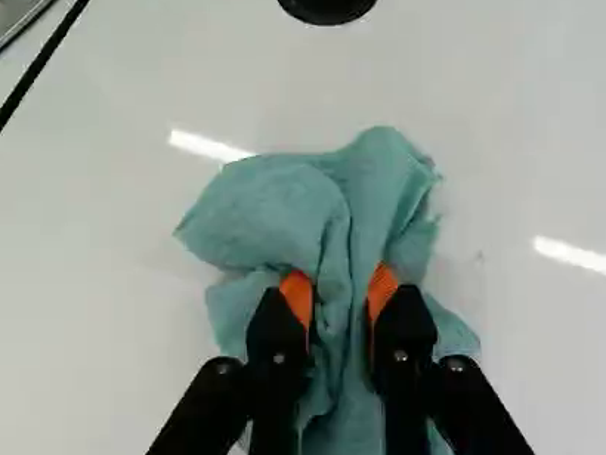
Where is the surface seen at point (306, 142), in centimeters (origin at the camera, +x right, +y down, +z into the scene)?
(0.3, -5.8, 24.0)

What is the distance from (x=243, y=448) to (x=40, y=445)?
0.347ft

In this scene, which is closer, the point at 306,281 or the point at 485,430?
the point at 485,430

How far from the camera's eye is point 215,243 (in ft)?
0.612

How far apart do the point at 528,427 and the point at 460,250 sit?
10.1cm

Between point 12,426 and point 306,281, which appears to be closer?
point 306,281

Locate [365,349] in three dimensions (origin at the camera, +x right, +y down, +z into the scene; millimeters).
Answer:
(27, 51, 149)

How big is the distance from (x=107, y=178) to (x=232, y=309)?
0.432ft

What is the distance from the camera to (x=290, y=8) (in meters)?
0.275

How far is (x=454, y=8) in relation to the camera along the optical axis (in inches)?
10.43

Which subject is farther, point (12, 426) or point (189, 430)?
point (12, 426)

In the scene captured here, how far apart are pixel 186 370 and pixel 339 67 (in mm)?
223

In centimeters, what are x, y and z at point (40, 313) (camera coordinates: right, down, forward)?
(-14.9, 4.9, 21.7)

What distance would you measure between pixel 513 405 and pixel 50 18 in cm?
50.1

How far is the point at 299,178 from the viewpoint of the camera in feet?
0.593

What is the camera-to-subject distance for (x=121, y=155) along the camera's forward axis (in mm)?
245

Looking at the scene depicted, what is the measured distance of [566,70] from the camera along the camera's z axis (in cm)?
24.1

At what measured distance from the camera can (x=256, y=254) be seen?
18.1 centimetres

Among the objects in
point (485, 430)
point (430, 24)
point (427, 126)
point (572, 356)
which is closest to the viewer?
point (485, 430)

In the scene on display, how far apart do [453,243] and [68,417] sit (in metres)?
0.234

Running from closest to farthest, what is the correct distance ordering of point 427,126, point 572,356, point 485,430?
point 485,430
point 572,356
point 427,126

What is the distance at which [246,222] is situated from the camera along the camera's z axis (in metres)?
0.180

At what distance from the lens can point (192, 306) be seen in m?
0.213
